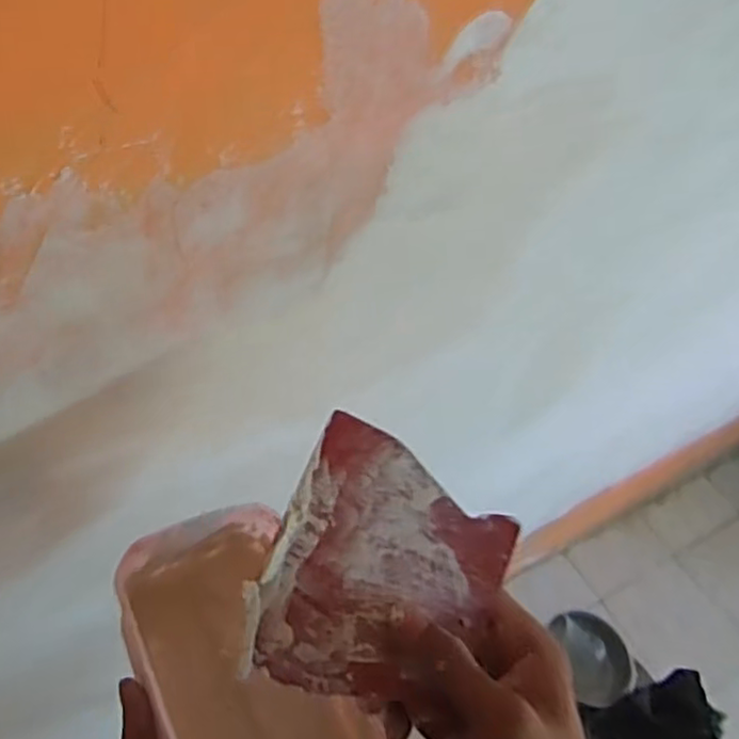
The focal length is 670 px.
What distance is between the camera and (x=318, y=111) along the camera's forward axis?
29.8cm

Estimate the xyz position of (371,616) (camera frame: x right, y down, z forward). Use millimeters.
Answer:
(-3, 113, 350)

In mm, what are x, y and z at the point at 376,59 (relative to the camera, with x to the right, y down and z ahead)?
(4, -141, 292)

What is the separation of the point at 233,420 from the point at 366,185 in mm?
231

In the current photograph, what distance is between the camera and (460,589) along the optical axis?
364 millimetres

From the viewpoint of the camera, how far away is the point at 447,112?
35.3 centimetres

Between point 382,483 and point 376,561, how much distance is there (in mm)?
36

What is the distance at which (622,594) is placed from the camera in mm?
2348

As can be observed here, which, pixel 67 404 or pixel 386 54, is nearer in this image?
pixel 386 54

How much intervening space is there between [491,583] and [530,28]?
27.3cm

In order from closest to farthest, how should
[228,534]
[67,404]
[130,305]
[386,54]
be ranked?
1. [386,54]
2. [130,305]
3. [67,404]
4. [228,534]

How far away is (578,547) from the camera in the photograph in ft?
7.652

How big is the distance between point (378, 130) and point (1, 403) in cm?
24.4

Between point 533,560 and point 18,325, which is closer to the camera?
point 18,325

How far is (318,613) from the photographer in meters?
0.346

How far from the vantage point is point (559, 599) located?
7.442 ft

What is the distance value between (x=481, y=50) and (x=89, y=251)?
214mm

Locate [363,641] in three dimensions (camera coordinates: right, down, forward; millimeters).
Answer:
(-7, 124, 349)

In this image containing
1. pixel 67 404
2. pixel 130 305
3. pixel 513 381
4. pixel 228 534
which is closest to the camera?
pixel 130 305

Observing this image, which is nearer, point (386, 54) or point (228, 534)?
point (386, 54)

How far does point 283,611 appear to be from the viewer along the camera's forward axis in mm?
342

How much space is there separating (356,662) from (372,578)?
3.7 centimetres

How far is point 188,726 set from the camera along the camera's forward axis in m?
0.408
